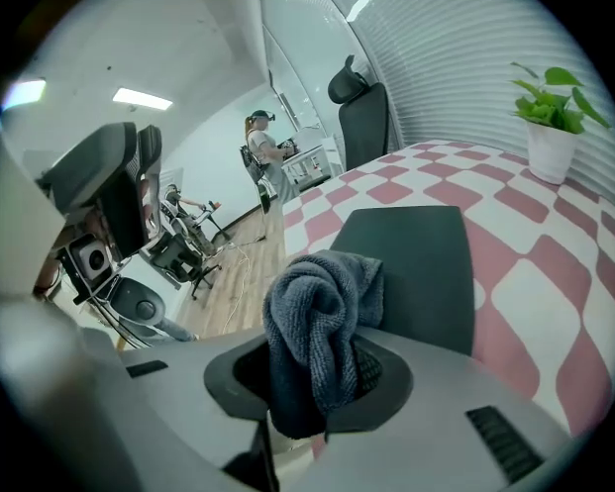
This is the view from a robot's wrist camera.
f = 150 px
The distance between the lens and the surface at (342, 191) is 33.9 cm.
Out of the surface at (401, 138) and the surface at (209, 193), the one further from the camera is the surface at (209, 193).
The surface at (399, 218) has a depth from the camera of 17.1 cm.
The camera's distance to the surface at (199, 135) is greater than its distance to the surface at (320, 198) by 208.4 cm.
